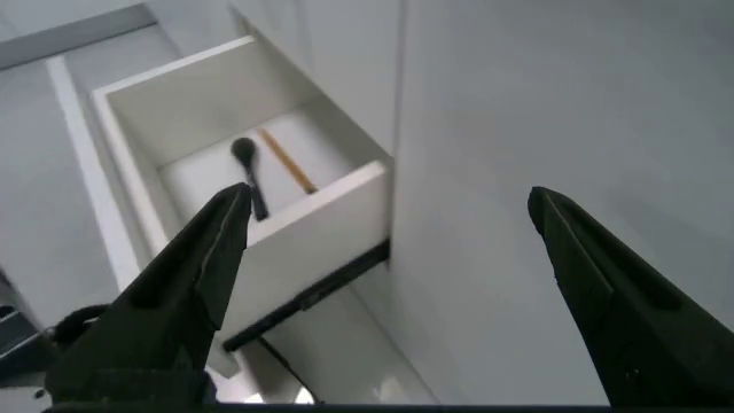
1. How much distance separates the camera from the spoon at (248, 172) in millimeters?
585 mm
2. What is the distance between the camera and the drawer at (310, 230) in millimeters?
378 mm
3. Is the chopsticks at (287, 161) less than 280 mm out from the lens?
no
